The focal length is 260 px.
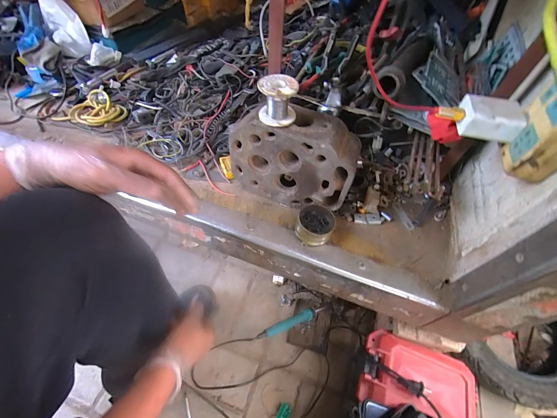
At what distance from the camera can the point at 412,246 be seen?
44.1 centimetres

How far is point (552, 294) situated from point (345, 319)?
44.4 cm

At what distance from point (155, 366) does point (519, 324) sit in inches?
19.26

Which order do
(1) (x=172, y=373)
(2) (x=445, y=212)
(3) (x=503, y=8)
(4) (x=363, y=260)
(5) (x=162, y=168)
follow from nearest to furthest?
(5) (x=162, y=168) < (1) (x=172, y=373) < (4) (x=363, y=260) < (2) (x=445, y=212) < (3) (x=503, y=8)

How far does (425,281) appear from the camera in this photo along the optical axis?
16.06 inches

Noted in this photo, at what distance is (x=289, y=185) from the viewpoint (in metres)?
0.465

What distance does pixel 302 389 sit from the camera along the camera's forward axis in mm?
569

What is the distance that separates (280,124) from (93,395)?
0.687 metres

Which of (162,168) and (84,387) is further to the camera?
(84,387)

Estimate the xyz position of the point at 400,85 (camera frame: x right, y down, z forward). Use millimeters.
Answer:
(200, -202, 418)

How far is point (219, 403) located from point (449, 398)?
441mm

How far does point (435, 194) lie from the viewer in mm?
370

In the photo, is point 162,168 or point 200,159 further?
point 200,159

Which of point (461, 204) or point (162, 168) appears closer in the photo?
point (162, 168)

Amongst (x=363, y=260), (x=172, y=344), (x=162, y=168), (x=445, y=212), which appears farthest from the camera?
(x=445, y=212)

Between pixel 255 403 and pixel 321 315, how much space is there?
24.1cm

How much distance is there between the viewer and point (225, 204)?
475mm

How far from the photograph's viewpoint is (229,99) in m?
0.622

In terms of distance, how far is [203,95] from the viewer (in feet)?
2.057

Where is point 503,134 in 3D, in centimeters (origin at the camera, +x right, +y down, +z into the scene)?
(26.5, -8.8, 30.1)

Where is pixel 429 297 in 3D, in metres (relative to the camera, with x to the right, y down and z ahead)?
(0.236, 0.138, 0.398)

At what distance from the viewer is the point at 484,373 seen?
551 mm

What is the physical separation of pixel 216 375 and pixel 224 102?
2.054 ft
